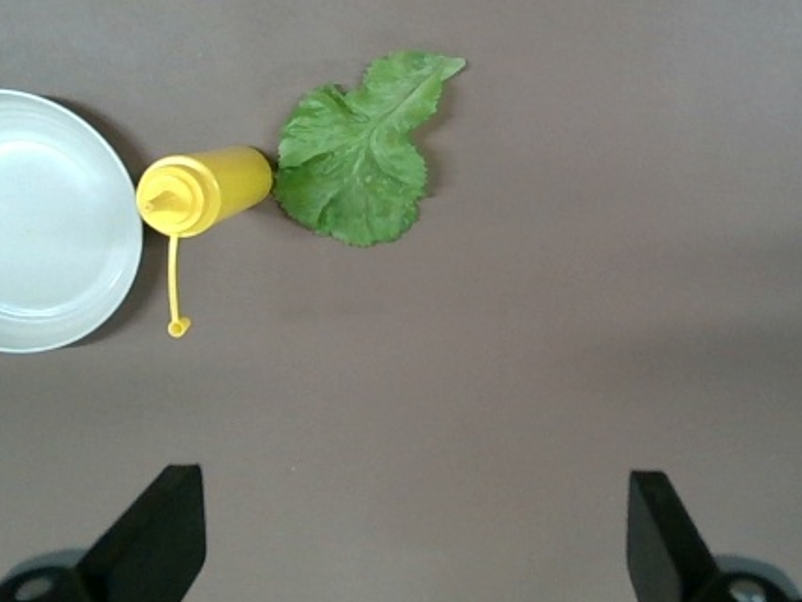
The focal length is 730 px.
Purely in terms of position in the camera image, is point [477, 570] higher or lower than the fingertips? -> lower
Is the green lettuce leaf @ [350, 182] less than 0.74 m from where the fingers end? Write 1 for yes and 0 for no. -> 1
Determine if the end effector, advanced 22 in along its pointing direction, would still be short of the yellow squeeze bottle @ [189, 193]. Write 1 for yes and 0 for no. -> 0
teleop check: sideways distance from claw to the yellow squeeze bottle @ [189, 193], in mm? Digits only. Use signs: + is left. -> 143
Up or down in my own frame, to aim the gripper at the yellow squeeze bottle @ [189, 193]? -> up
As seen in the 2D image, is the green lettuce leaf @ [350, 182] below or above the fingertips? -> above
